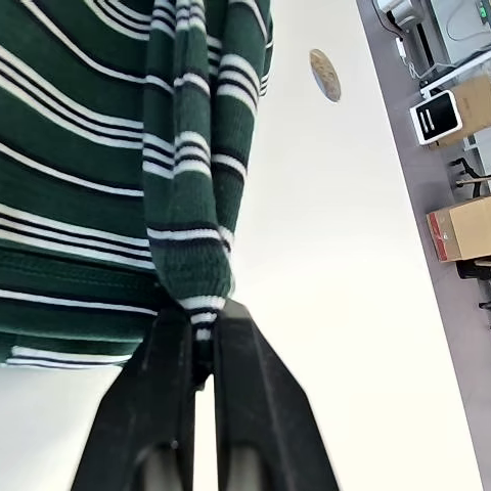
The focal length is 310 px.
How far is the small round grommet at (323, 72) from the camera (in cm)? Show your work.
True size ≈ 5.2 cm
Opposite edges: (312, 49), (338, 101)
Apparent size = √((338 − 312)² + (101 − 49)²) = 58 px
Distance = focal length × true size ÷ apparent size = 310 × 5.2 ÷ 58 = 27.8 cm
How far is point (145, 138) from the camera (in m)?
0.114
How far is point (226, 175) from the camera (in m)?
0.107
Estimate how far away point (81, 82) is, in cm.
12.6
